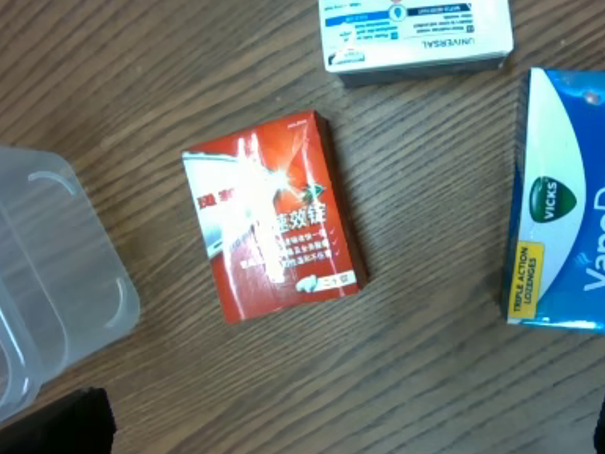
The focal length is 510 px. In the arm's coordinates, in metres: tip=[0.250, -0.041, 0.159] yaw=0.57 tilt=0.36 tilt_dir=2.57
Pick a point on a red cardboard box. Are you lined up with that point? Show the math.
Red cardboard box: pixel (280, 248)
Spot straight below the gripper: (400, 266)
Offset right in the picture ≈ -0.053 m
Offset up in the picture ≈ 0.012 m
Picture right, in the arm's axes = (cos(yaw), sin(yaw)) = (cos(0.57), sin(0.57)) = (0.842, 0.540)
Picture up, in the arm's axes = (-sin(yaw), cos(yaw)) = (-0.540, 0.842)
Move = offset right × picture right + offset up × picture up = -0.053 × (0.842, 0.540) + 0.012 × (-0.540, 0.842) = (-0.051, -0.019) m
Goal = tip + move = (0.250, -0.041) + (-0.051, -0.019) = (0.199, -0.060) m
Length of the move = √((-0.051)² + (-0.019)²) = 0.054 m
Lined up (within 0.02 m)? 0.054 ≥ 0.02, so no
